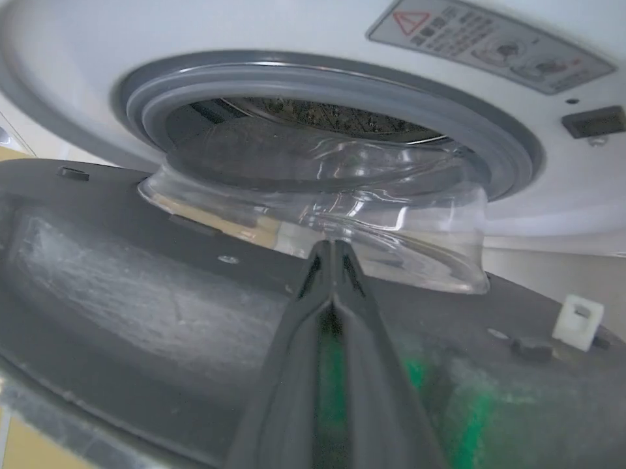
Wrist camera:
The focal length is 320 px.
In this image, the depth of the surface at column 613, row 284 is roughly 47cm.
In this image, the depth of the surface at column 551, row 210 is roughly 27cm.
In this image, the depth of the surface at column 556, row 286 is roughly 52cm.
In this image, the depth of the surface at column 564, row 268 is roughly 52cm.
